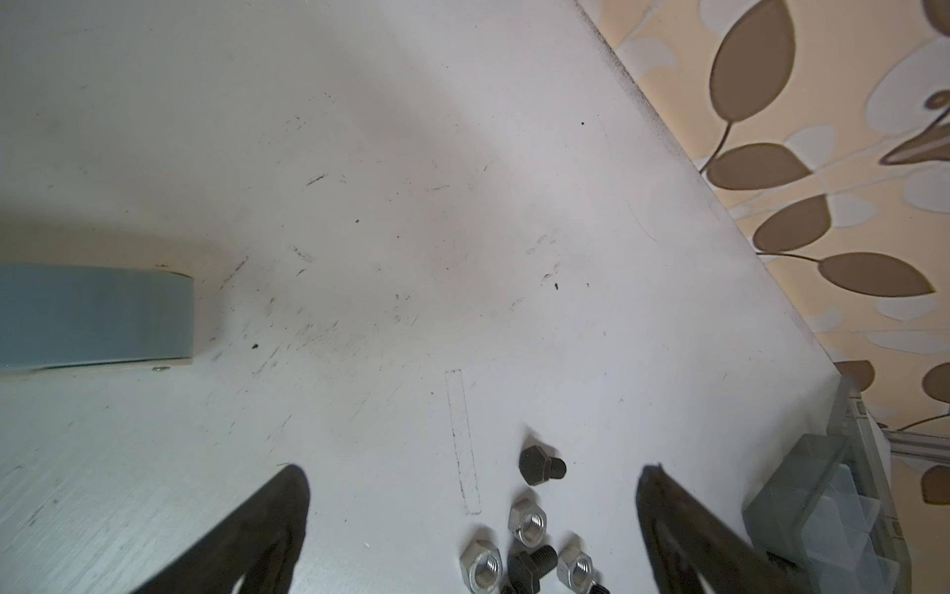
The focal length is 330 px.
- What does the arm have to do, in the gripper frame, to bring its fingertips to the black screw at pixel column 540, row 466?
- Go 4.7 cm to the right, 11.4 cm down and 9.4 cm forward.
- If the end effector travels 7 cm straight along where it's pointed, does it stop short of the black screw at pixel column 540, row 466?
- Yes.
